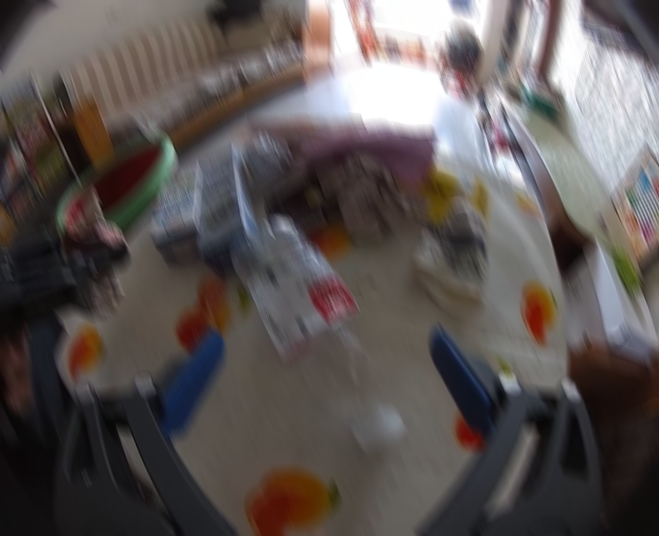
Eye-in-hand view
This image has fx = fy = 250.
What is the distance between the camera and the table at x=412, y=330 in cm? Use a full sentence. Measured from the camera, the table at x=412, y=330 is 19 centimeters away.
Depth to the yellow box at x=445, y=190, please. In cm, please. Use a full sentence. The camera sees the yellow box at x=445, y=190 at a depth of 24 centimeters.
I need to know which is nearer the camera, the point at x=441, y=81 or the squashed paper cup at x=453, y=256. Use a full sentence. Between the point at x=441, y=81 and the squashed paper cup at x=453, y=256, the one that comes first in depth is the squashed paper cup at x=453, y=256.
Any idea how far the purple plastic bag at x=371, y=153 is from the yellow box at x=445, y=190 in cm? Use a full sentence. Going straight from the purple plastic bag at x=371, y=153 to the yellow box at x=445, y=190 covers 9 centimeters.
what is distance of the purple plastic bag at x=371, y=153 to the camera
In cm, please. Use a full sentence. In this image, the depth of the purple plastic bag at x=371, y=153 is roughly 23 centimeters.
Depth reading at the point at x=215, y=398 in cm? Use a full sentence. Looking through the camera, the point at x=215, y=398 is about 15 centimeters away.
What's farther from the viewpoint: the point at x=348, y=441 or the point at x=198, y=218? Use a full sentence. Of the two, the point at x=348, y=441 and the point at x=198, y=218, the farther is the point at x=198, y=218.
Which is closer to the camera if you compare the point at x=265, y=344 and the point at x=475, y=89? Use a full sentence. Checking the point at x=265, y=344 against the point at x=475, y=89, the one with less depth is the point at x=265, y=344.
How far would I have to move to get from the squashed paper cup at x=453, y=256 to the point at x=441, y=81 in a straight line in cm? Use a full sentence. The distance from the squashed paper cup at x=453, y=256 to the point at x=441, y=81 is 336 centimeters.
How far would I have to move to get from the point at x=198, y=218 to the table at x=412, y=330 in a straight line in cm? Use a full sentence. The vector from the point at x=198, y=218 to the table at x=412, y=330 has a length of 21 centimeters.
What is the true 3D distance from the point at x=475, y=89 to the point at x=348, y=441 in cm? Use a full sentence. Going straight from the point at x=475, y=89 to the point at x=348, y=441 covers 327 centimeters.
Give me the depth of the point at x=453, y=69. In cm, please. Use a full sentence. The distance from the camera to the point at x=453, y=69 is 202 centimeters.
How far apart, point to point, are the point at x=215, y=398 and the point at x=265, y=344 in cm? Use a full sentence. The distance separating the point at x=215, y=398 and the point at x=265, y=344 is roughly 6 centimeters.
